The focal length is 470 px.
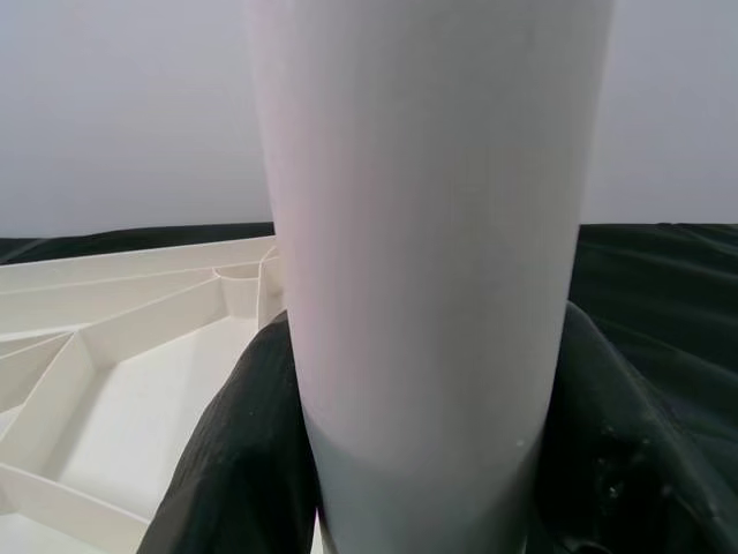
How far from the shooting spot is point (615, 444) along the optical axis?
0.05m

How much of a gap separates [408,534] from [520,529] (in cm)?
1.8

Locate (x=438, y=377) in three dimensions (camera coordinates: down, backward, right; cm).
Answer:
(1.2, -5.2, 0.7)

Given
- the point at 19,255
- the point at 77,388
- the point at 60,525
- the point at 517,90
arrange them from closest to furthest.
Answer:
the point at 517,90 < the point at 60,525 < the point at 77,388 < the point at 19,255

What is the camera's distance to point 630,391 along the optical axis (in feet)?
0.19

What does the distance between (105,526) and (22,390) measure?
134 mm

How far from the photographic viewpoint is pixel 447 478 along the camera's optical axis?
0.06 meters

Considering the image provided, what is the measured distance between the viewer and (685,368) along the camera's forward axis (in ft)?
0.98

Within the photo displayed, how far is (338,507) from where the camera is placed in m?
0.06

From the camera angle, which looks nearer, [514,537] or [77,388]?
[514,537]

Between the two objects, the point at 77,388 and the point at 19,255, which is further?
the point at 19,255

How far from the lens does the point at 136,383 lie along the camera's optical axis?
0.29m

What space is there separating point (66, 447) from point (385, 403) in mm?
249

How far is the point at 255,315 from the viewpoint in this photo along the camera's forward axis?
1.165 ft

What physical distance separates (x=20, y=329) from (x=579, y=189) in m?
0.40

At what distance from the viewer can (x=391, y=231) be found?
0.05 m

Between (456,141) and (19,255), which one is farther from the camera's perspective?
(19,255)

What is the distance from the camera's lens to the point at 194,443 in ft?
0.19

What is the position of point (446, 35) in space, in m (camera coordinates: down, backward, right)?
(-0.023, -0.046, 0.007)

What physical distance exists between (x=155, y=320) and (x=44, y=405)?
0.09 metres

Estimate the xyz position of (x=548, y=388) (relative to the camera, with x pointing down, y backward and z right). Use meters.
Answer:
(0.015, -0.059, 0.022)

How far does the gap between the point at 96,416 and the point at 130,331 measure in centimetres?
6.8

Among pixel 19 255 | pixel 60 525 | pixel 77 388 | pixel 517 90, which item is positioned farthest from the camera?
pixel 19 255
